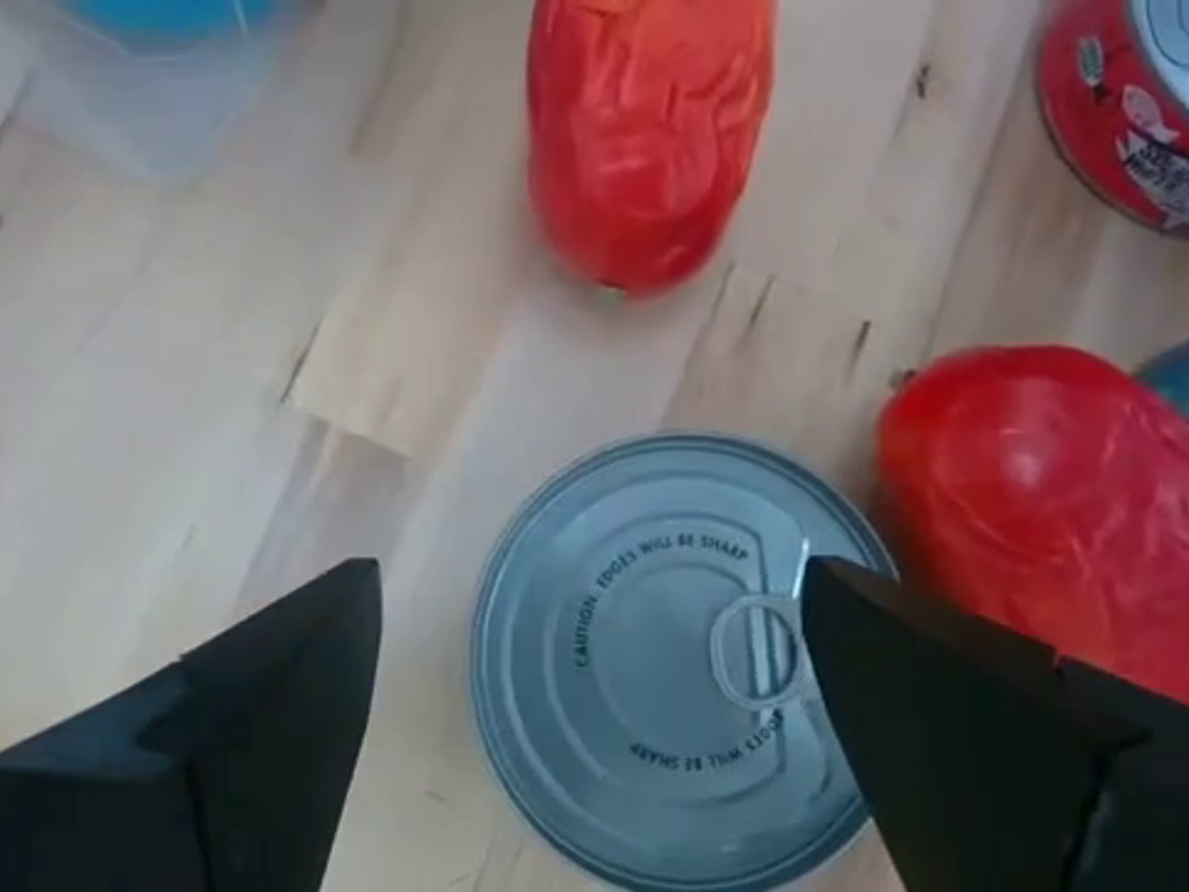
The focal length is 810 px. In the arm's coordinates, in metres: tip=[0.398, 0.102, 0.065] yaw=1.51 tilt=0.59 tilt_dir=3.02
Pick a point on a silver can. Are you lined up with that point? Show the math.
Silver can: at (687, 650)
Where the gripper would land: (576, 609)
Offset right in the picture ≈ 0.022 m
Offset up in the picture ≈ -0.008 m
Picture right, in the arm's axes = (cos(yaw), sin(yaw)) = (cos(1.51), sin(1.51)) = (0.061, 0.998)
Picture up, in the arm's axes = (-sin(yaw), cos(yaw)) = (-0.998, 0.061)
Move = offset right × picture right + offset up × picture up = 0.022 × (0.061, 0.998) + (-0.008) × (-0.998, 0.061) = (0.009, 0.021) m
New position = tip + move = (0.398, 0.102) + (0.009, 0.021) = (0.407, 0.123) m
Length of the move = √(0.009² + 0.021²) = 0.023 m
Lined up (within 0.02 m)? 0.023 ≥ 0.02, so no
